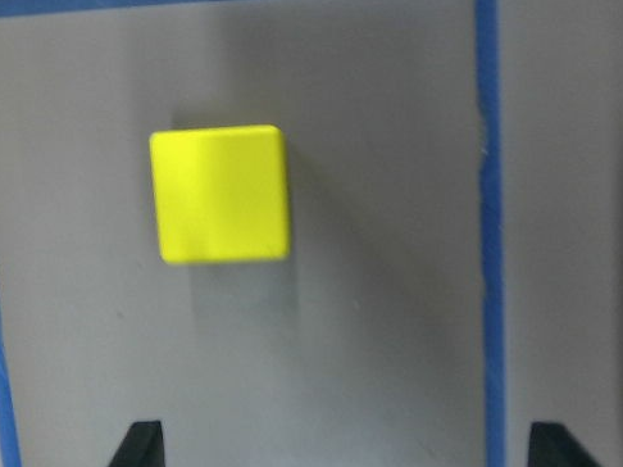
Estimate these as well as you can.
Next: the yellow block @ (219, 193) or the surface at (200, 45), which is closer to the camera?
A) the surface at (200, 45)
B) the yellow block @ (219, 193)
B

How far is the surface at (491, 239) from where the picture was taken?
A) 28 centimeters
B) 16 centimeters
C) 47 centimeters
A

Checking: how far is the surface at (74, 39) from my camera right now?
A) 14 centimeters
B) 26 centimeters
B

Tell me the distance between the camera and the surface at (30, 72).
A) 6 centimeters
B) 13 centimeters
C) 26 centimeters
C

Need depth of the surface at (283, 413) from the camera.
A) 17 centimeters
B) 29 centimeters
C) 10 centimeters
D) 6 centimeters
B

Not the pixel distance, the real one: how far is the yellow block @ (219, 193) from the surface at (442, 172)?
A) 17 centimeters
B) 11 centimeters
B

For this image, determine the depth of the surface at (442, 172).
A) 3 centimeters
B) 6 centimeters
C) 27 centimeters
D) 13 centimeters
C

